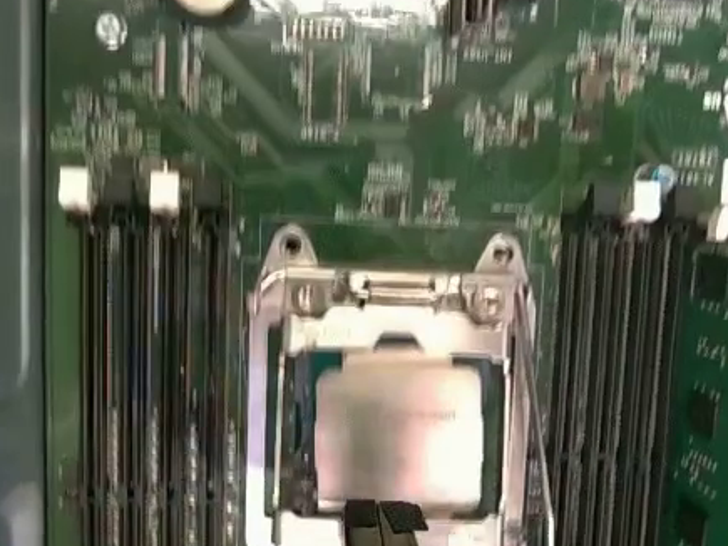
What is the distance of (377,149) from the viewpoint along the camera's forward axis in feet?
0.57

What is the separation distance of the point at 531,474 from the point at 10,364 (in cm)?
13.8

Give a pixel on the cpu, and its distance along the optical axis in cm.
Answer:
[400, 436], 17.3 cm

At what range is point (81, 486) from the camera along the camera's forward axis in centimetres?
17.2

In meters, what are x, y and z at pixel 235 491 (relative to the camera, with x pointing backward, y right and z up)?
(-0.176, -0.035, -0.059)

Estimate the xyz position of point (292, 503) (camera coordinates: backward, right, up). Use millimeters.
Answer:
(-175, -19, -61)

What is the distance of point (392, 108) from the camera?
0.17 meters

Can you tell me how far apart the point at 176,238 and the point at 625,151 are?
0.12 m

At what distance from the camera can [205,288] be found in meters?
0.17

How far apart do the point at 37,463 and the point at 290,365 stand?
72 millimetres

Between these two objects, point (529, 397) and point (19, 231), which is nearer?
point (19, 231)

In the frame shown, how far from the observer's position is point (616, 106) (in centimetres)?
17.9

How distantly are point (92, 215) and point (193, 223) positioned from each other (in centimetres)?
2.4

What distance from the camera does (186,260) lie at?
168 mm

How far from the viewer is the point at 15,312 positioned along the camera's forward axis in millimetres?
157

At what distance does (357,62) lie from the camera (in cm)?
17.1
